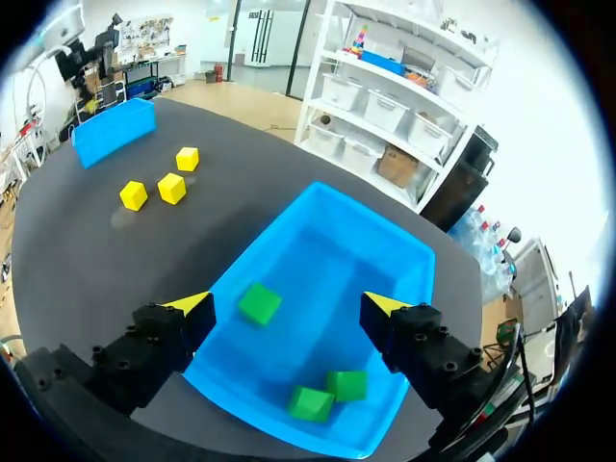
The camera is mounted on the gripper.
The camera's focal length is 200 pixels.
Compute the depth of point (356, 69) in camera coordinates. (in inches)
49.7 in.
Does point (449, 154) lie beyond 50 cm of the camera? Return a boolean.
True
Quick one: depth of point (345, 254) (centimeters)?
25.4 cm.
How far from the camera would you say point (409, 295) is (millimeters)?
192 mm.
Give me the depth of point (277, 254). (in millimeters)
230 mm.
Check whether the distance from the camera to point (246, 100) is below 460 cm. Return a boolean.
True
